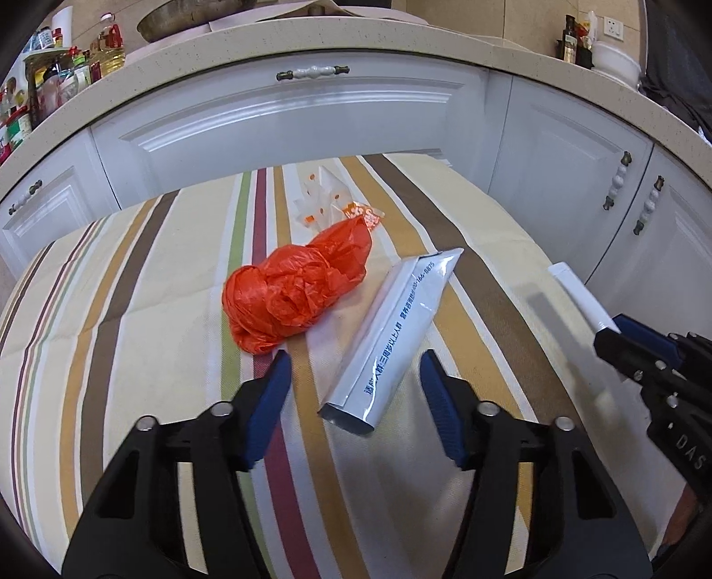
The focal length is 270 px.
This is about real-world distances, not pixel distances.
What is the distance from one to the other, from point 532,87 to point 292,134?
0.504 metres

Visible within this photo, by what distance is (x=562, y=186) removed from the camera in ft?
1.366

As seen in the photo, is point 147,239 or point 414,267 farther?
point 147,239

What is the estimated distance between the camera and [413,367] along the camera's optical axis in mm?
143

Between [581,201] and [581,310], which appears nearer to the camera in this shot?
[581,310]

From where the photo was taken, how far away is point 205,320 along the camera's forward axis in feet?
0.538

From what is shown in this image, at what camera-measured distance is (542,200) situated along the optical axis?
48.0 cm

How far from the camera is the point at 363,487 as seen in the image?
0.331 ft

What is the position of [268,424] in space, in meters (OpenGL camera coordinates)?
(-0.030, -0.046, -0.082)

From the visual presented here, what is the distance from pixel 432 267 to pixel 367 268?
4.9 cm

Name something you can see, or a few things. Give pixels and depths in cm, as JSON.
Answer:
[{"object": "crumpled orange plastic bag", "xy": [294, 292], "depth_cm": 11.9}, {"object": "packet", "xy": [579, 296], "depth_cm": 12.7}, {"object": "silver pouch", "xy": [394, 343], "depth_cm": 12.7}]

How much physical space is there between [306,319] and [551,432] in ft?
0.357

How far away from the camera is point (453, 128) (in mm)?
531

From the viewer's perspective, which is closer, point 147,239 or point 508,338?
point 508,338

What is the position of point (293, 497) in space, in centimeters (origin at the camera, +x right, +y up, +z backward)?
(-2.9, -9.5, -9.7)

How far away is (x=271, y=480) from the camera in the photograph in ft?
0.333

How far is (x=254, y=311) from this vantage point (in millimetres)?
128

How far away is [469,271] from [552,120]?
0.482 m
